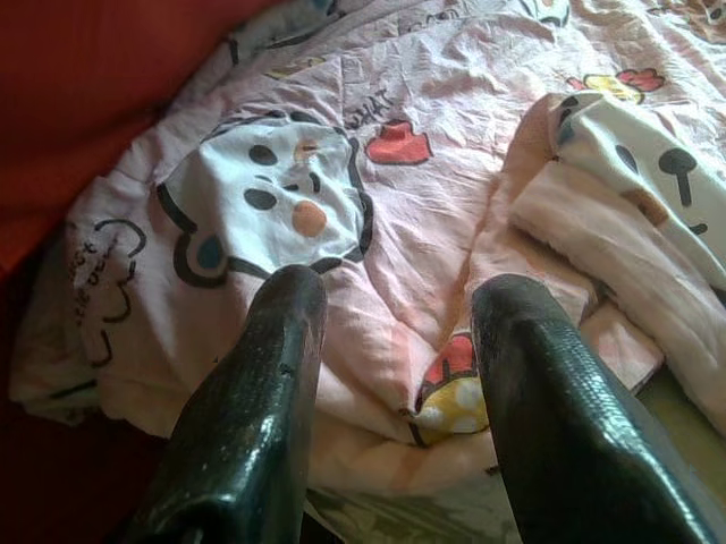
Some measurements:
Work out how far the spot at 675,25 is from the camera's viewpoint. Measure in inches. 25.6 in
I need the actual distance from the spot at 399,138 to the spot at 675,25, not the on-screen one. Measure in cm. 53.3 cm
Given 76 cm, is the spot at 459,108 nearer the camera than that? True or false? True
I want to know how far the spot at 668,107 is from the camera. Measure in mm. 433 mm
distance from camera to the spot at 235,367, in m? 0.065 m
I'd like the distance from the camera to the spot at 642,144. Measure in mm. 287 mm
